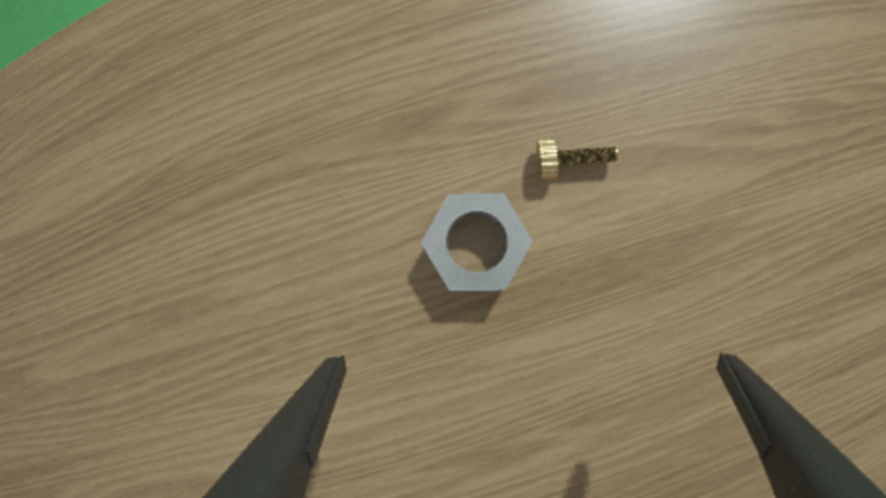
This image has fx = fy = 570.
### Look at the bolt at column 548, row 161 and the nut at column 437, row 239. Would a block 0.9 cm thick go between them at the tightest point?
yes

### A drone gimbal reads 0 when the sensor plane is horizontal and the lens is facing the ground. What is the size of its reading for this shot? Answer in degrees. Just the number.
3

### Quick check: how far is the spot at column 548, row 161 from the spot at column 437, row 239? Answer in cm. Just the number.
4.6

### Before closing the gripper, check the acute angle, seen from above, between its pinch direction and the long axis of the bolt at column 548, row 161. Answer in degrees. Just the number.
6

